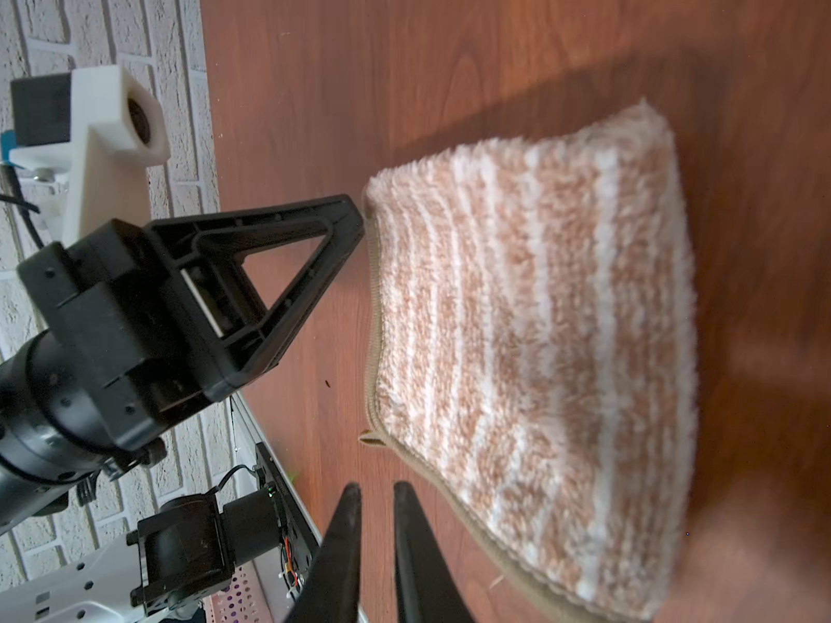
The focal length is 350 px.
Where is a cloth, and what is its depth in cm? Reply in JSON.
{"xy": [531, 362], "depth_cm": 10.8}
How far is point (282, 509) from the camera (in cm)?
41.5
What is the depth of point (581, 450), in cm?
9.9
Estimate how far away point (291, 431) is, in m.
0.392
